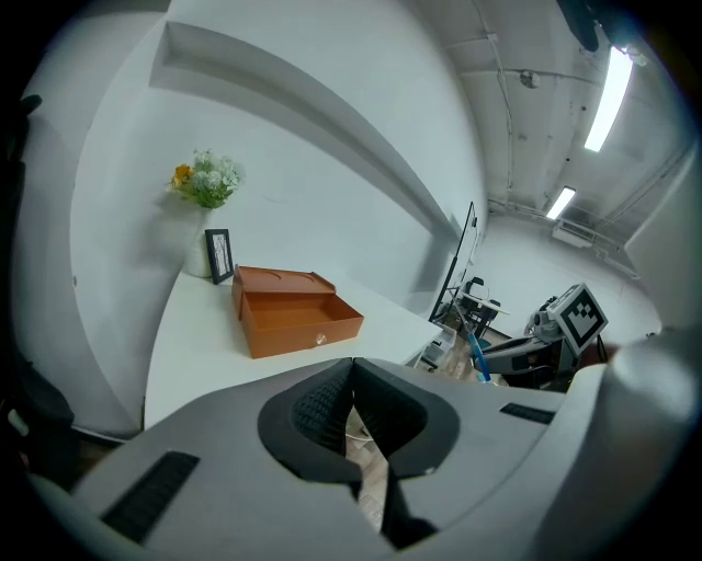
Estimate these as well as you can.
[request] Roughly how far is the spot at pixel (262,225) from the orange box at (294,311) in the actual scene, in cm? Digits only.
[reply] 42.0
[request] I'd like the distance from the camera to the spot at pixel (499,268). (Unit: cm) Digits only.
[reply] 372.5
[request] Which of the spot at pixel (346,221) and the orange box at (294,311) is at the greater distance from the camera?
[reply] spot at pixel (346,221)
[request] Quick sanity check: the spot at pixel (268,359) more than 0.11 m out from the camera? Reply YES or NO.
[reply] YES
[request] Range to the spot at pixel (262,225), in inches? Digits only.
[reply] 24.0
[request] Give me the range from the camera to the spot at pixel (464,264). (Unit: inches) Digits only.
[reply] 83.9
